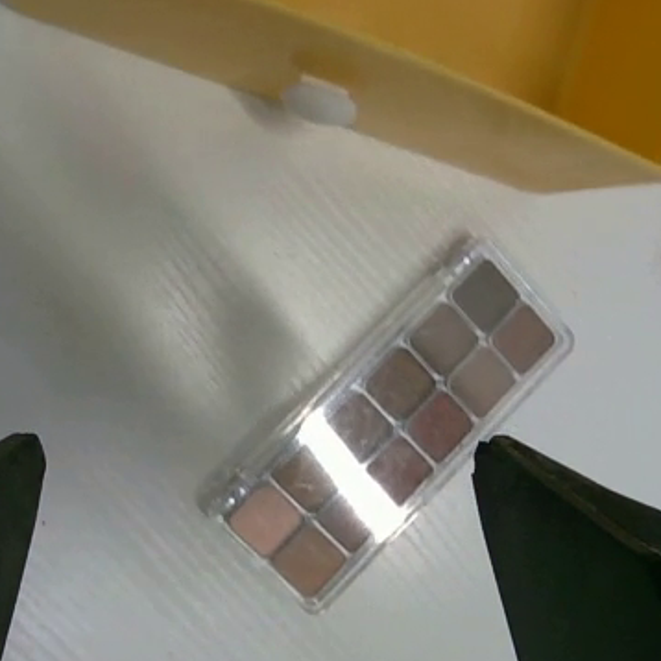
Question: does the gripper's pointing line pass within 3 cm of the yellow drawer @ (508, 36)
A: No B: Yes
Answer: A

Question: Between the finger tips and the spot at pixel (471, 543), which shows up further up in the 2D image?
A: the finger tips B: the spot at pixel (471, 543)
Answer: A

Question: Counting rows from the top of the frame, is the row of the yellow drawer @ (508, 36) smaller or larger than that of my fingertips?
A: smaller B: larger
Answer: A

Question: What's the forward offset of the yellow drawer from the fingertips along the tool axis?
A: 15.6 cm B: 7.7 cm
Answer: A

